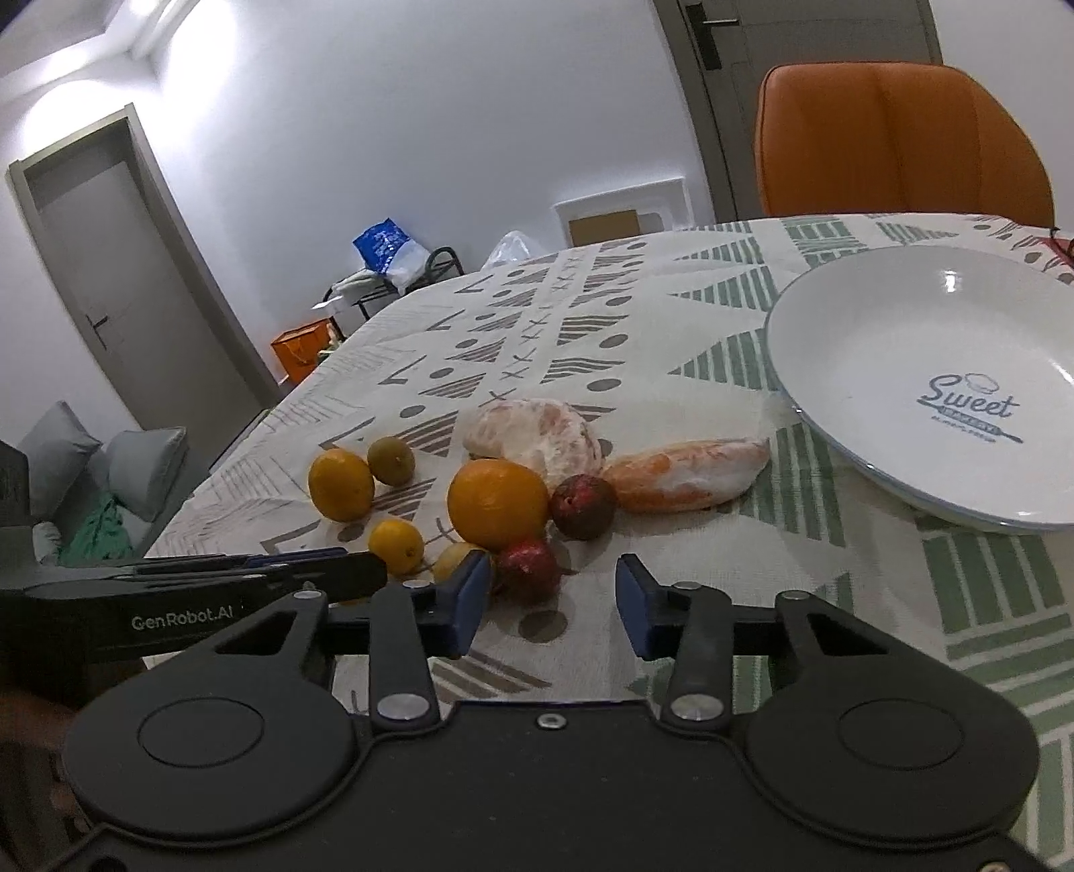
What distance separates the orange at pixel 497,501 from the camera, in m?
~0.186 meters
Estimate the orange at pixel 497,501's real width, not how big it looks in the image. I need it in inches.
~1.6 inches
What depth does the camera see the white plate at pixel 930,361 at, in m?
~0.194 meters
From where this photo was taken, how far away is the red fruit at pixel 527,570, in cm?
~17.2 centimeters
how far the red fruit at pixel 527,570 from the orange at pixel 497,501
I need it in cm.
~2.9 centimeters
